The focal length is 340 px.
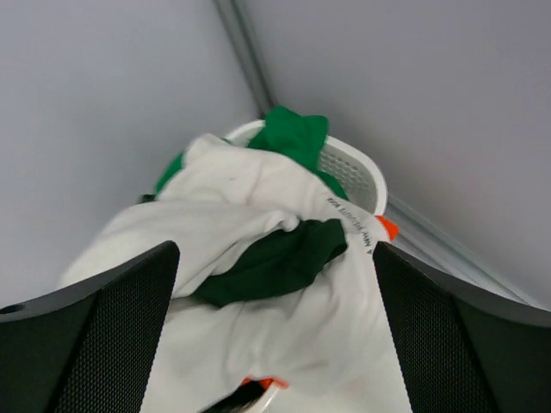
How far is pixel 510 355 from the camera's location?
0.207 ft

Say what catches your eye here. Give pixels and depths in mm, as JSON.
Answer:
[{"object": "basket", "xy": [357, 178], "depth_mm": 442}]

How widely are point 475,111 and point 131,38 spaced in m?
0.372

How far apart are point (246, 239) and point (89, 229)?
319 mm

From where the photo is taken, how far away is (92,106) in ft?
1.324

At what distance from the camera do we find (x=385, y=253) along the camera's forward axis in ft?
0.459

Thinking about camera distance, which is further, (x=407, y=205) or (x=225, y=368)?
(x=407, y=205)

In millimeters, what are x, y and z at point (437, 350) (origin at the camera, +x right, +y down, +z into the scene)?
(44, 40, 93)

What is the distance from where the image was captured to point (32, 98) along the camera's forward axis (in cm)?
35.6

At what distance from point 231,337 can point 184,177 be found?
0.201m

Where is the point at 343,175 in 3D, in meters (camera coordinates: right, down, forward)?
(0.089, -0.045, 0.463)

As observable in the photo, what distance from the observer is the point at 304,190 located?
40.9 cm

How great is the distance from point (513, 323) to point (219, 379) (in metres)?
0.259

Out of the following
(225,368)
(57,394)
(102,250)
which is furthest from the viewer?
(102,250)

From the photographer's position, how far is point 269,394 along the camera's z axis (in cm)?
32.9

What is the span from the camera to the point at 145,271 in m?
0.117

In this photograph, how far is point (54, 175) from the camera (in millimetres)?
422

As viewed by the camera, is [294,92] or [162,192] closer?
[162,192]
